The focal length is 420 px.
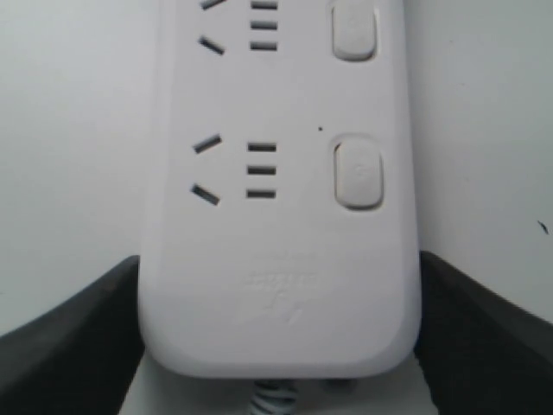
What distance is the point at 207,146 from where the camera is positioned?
11.0 cm

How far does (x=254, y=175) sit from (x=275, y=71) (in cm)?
3.0

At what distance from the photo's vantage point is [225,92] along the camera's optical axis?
0.11 m

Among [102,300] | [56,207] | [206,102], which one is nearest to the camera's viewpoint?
[102,300]

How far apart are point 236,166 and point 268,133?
0.01 meters

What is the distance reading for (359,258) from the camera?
0.348 ft

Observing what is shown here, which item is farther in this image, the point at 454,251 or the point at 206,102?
the point at 454,251

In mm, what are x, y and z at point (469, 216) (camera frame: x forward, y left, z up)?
(141, -64, -9)

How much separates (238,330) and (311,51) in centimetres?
7.6

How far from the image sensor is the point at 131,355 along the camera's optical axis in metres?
0.11

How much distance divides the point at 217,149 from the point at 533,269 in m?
0.11

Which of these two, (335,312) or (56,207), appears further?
(56,207)

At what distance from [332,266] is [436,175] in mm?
60

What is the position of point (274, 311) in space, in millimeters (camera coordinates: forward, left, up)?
(102, 0, -29)

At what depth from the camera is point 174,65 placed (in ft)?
0.38

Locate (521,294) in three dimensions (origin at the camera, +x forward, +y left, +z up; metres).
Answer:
(0.136, -0.078, -0.034)

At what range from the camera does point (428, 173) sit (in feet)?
0.47

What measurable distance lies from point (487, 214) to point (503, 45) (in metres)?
0.06

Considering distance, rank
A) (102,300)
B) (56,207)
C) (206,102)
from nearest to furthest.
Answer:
(102,300), (206,102), (56,207)

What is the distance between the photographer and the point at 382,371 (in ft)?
0.33

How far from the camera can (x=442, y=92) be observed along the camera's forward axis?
0.15 meters

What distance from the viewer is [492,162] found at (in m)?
0.14

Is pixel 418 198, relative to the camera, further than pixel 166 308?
Yes
